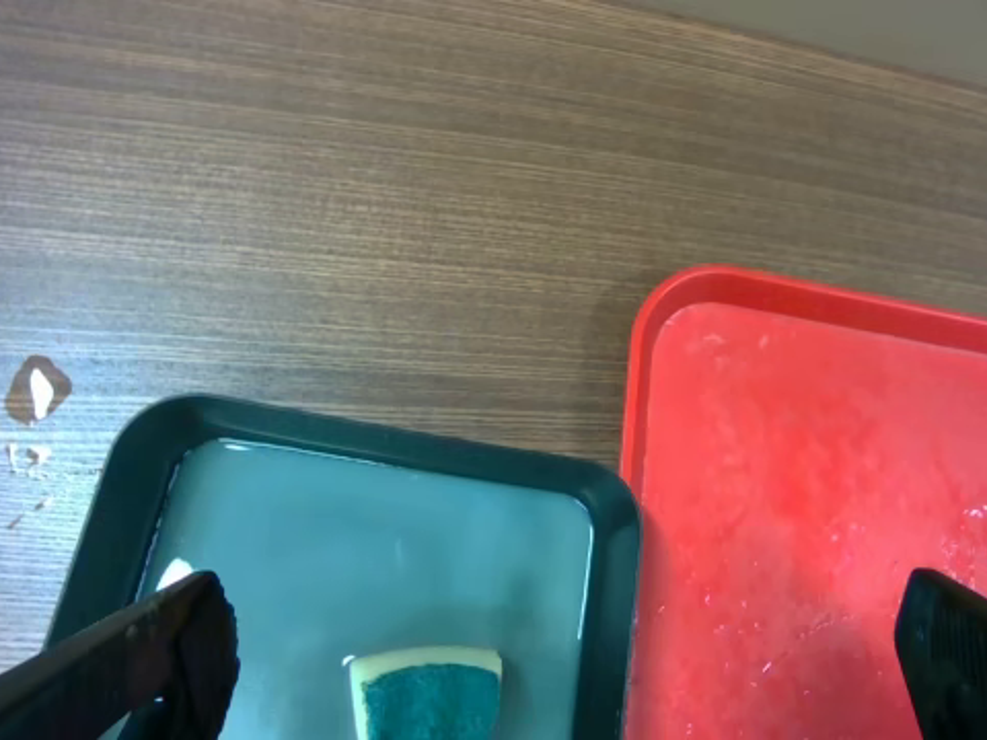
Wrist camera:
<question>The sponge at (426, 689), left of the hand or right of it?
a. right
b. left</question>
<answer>b</answer>
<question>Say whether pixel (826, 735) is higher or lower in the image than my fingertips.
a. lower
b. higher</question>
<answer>a</answer>
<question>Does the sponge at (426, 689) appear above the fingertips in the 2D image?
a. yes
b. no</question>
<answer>b</answer>
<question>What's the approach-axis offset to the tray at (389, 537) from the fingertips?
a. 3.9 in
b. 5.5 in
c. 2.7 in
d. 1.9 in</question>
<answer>b</answer>
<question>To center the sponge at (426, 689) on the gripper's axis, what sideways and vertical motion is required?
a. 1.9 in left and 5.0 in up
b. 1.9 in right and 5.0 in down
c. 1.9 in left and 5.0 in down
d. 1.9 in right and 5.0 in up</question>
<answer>c</answer>
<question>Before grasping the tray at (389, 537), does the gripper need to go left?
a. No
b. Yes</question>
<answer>b</answer>
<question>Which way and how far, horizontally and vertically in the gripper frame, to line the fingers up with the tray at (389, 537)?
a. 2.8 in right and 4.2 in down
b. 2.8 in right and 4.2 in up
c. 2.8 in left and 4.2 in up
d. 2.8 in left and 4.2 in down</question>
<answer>d</answer>
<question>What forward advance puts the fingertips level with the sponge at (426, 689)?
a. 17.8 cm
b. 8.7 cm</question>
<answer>b</answer>
